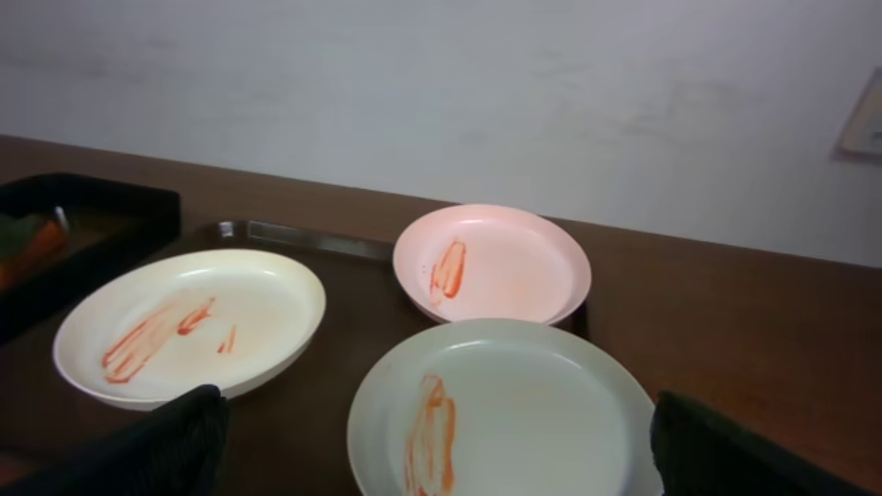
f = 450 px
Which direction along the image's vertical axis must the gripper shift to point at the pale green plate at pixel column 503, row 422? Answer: Needs to go down.
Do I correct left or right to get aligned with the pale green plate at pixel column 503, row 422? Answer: I'd say right.
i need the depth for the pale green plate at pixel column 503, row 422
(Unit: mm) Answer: The pale green plate at pixel column 503, row 422 sits about 300 millimetres away.
